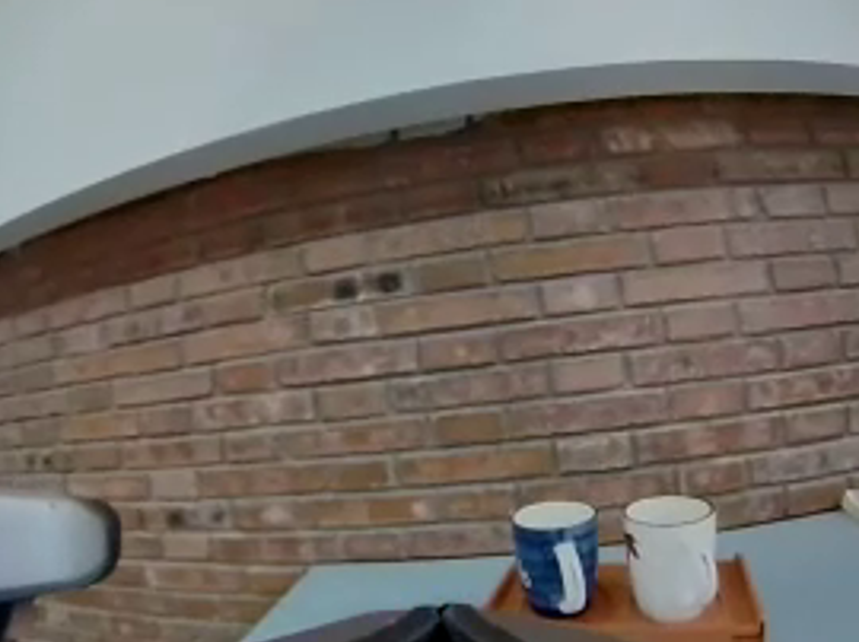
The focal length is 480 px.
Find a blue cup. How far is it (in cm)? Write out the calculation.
Location: (555, 557)
Edges: (516, 557), (596, 557)
Size in pixels = 596 − 516 = 80 px
Real size ≈ 6.7 cm
Distance = focal length × real size / size in pixels = 480 × 6.7 / 80 = 40.2 cm
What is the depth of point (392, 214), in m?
0.71
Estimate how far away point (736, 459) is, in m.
0.64
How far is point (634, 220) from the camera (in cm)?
64.9
